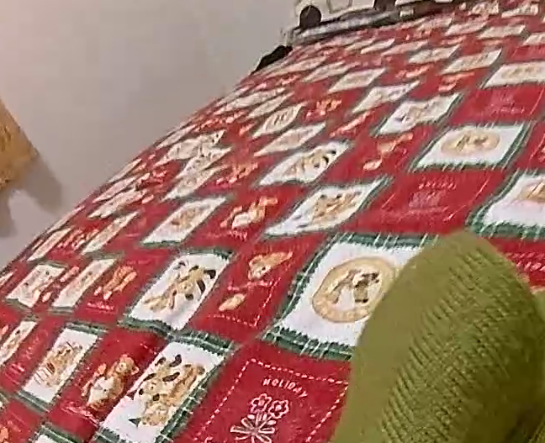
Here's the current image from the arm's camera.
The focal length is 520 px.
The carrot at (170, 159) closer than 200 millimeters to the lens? I can't see the carrot here.
Where in the image do you see a quilt, and how far from the camera (in millimeters)? (506, 160), 358 millimeters
What depth would a depth sensor at the camera report for the point at (160, 213)? 610 millimeters
